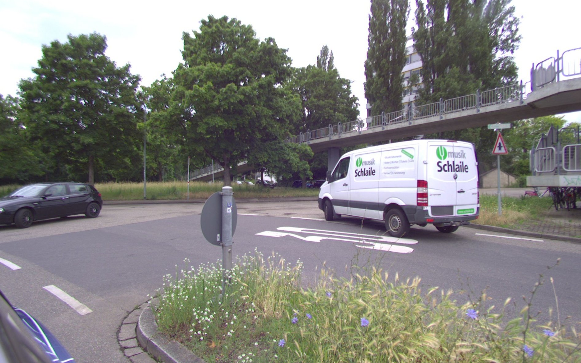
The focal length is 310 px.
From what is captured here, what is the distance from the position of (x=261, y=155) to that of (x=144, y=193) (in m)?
9.45

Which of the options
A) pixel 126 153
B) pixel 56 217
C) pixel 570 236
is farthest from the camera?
pixel 126 153

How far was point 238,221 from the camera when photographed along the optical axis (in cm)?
1049

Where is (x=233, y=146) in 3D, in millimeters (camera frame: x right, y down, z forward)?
(-4255, -2521, 22661)

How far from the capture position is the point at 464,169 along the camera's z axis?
22.6ft

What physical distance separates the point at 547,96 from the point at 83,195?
16866mm

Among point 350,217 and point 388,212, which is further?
point 350,217

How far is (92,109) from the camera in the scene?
2312 centimetres

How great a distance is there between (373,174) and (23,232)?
10321 millimetres

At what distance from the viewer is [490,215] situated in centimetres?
734

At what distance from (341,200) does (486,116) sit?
15393mm

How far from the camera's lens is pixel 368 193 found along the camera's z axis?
853 cm

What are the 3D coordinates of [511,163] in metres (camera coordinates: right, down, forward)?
(7.15, -0.56, 10.06)

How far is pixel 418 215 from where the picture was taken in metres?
7.07

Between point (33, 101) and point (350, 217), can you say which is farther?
point (33, 101)

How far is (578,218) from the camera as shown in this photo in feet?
34.3

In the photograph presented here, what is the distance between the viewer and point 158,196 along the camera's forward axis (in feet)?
82.0

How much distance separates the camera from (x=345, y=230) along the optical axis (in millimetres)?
8823

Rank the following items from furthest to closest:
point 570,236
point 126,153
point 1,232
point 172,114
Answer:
point 126,153 > point 172,114 > point 1,232 > point 570,236

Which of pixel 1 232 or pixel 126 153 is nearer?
pixel 1 232

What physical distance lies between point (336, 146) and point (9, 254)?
25.8 meters

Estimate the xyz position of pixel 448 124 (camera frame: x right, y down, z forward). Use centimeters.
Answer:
(1093, -385, 2141)

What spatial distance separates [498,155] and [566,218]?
3193 millimetres
